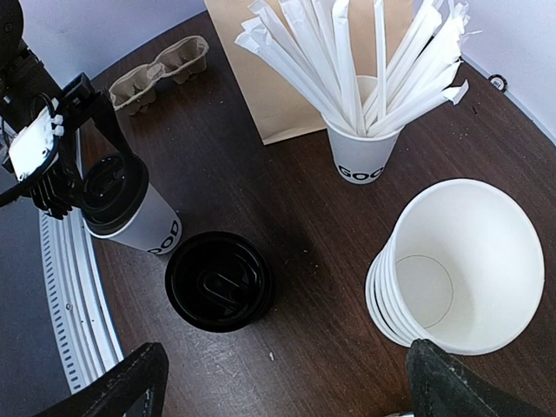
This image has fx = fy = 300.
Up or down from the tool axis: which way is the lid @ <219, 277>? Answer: Down
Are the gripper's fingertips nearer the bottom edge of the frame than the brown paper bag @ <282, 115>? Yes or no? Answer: Yes
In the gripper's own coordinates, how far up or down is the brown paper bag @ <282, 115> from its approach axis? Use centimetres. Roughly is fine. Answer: 5 centimetres up
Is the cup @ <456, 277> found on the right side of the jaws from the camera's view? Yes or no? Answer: Yes
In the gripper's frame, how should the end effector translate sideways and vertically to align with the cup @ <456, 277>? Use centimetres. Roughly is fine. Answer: 14 centimetres right, then 5 centimetres down
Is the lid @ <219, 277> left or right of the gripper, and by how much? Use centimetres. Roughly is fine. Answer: 6 centimetres left
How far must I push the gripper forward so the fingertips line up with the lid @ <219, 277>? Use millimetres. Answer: 144 millimetres
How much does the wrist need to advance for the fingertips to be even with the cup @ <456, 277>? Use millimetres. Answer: 100 millimetres
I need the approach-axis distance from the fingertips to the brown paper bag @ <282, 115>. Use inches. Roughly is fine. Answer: 12 inches
